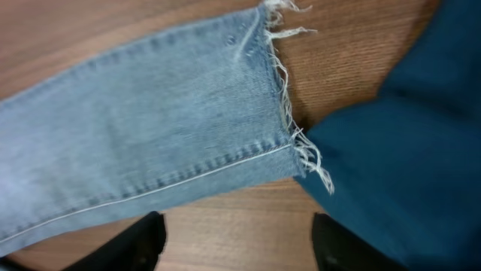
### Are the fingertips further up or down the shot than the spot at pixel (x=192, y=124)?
The fingertips are further down in the shot.

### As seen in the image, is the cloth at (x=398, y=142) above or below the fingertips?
The cloth at (x=398, y=142) appears above the fingertips in the image.

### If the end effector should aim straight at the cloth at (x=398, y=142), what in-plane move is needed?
The offset is 9.9 cm to the right and 0.4 cm up.

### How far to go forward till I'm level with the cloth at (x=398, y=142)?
Looks like 6.3 cm.

